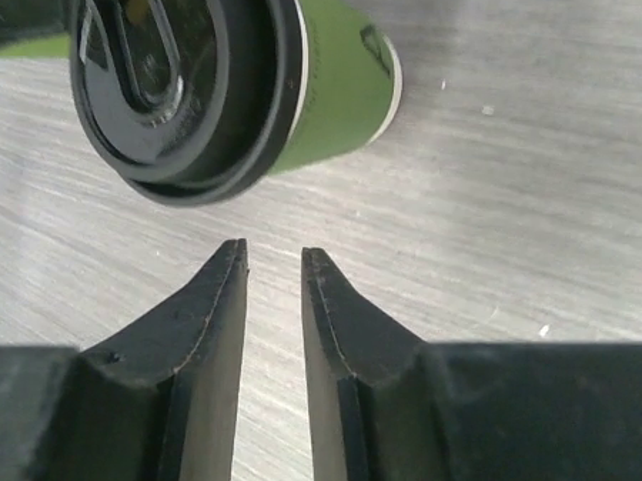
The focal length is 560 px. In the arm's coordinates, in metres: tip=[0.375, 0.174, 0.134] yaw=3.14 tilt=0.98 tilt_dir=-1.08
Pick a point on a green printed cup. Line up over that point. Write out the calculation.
Green printed cup: pixel (240, 74)
Spot straight below the gripper: (427, 222)
Gap right in the image ≈ -0.007 m
Gap up in the image ≈ 0.048 m
Image right, in the arm's axes = (cos(yaw), sin(yaw)) = (cos(3.14), sin(3.14)) = (-1.000, 0.002)
Image up, in the arm's axes = (-sin(yaw), cos(yaw)) = (-0.002, -1.000)
Move = gap right × image right + gap up × image up = -0.007 × (-1.000, 0.002) + 0.048 × (-0.002, -1.000) = (0.007, -0.048) m
New position = tip + move = (0.375, 0.174) + (0.007, -0.048) = (0.382, 0.126) m
Length of the move = √(0.007² + (-0.048)²) = 0.049 m
Already lined up (within 0.02 m)? 0.049 ≥ 0.02, so no
